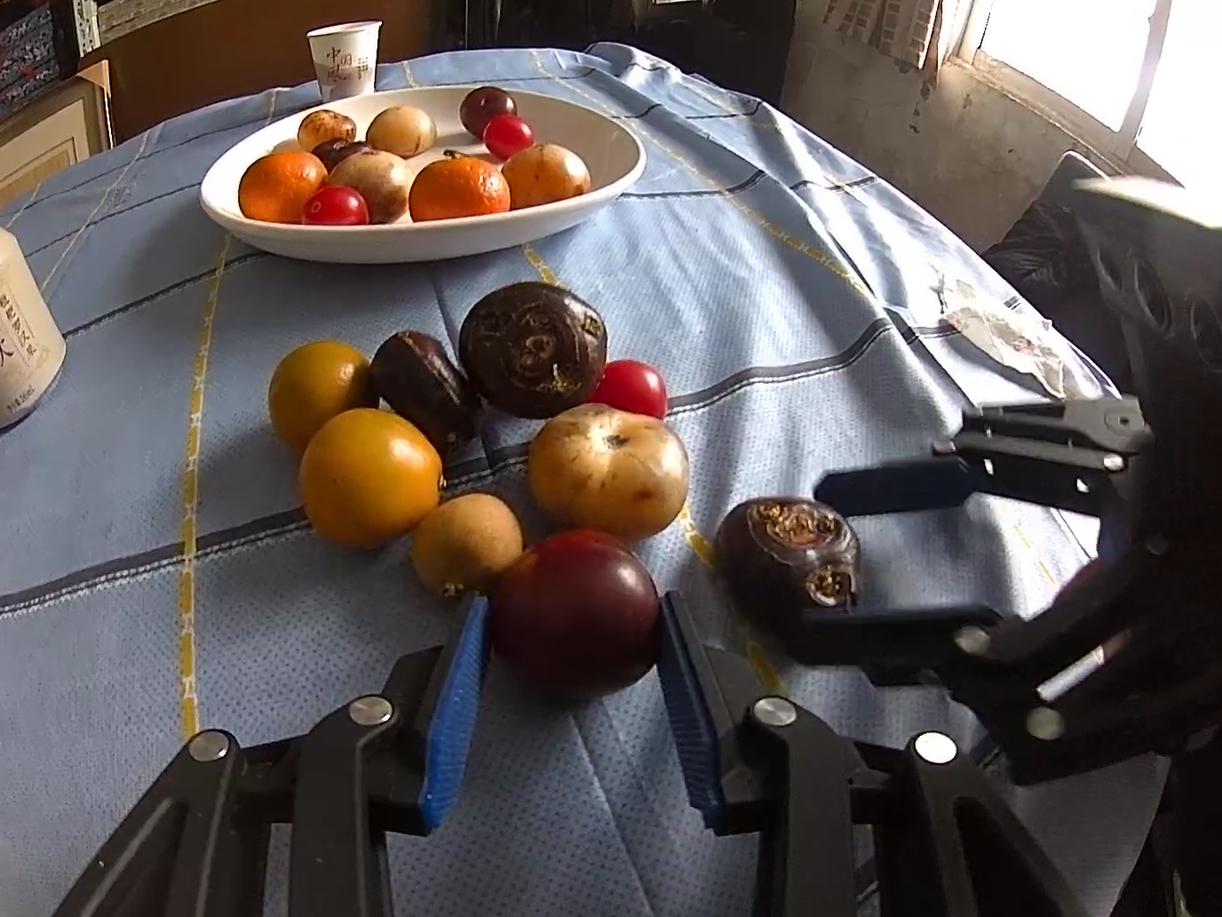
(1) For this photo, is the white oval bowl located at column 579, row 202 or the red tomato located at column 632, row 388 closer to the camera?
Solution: The red tomato, by the look of it.
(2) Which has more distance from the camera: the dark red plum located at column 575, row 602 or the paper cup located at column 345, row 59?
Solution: The paper cup.
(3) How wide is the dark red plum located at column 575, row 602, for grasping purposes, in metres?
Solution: Around 0.036 metres, I'd say.
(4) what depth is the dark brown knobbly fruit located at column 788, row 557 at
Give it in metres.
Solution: Depth: 0.135 metres.
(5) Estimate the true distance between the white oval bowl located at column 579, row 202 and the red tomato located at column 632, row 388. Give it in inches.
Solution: approx 4.0 inches
